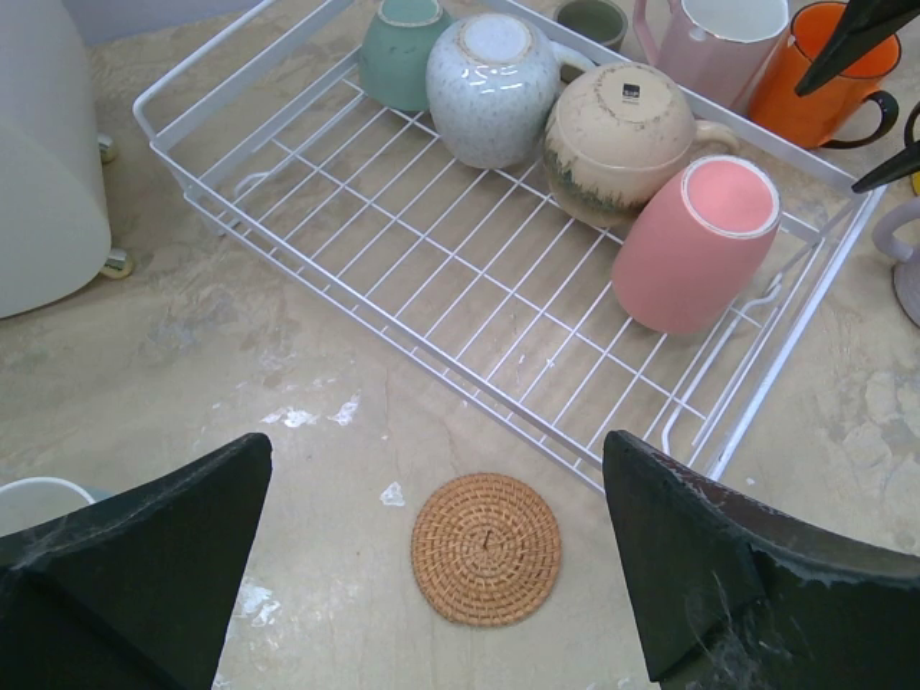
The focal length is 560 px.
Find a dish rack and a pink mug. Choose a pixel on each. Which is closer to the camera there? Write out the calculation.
Dish rack: pixel (454, 259), depth ≈ 45.9 cm
Pink mug: pixel (700, 237), depth ≈ 31.1 cm
Depths: 31.1 < 45.9
Closer: pink mug
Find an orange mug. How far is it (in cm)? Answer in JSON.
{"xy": [807, 121], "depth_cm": 47.9}
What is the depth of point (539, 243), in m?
0.47
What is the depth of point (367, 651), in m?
0.35
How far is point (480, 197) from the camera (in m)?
0.48
